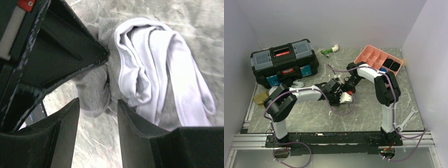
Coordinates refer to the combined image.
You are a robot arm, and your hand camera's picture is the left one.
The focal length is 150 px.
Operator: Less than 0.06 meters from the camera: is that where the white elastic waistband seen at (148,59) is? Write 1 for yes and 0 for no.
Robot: 0
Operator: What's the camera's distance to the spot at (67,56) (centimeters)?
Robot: 11.7 centimeters
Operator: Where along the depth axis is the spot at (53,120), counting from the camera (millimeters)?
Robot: 90 millimeters
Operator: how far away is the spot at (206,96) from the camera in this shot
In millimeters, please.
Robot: 122 millimeters
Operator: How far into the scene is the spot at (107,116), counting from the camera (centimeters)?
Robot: 20.0 centimeters
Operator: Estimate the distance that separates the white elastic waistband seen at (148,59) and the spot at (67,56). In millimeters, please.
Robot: 64 millimeters
